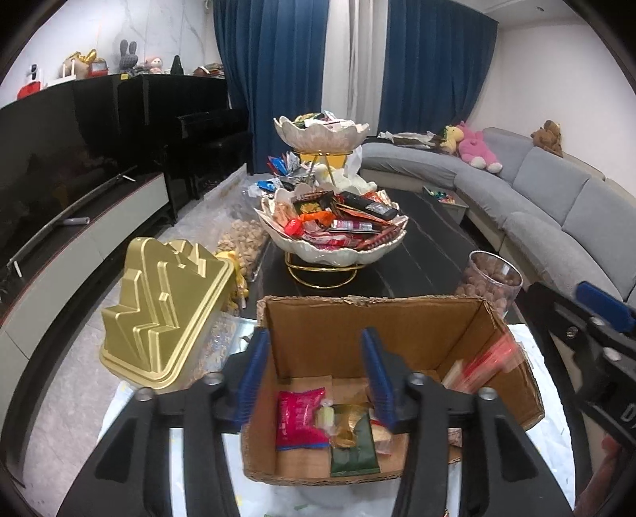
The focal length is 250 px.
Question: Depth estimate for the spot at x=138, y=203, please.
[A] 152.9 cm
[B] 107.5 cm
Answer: B

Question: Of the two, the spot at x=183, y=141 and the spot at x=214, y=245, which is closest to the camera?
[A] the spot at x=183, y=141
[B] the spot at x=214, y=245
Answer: B

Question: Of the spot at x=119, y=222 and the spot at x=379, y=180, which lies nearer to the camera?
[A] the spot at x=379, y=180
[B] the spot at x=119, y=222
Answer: B

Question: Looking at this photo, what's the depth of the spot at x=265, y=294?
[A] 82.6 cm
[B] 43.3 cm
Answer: B

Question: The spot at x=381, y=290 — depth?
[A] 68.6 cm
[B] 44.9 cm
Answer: B

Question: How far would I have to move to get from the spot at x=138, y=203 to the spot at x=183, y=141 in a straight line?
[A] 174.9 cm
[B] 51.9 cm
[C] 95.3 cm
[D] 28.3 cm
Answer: B

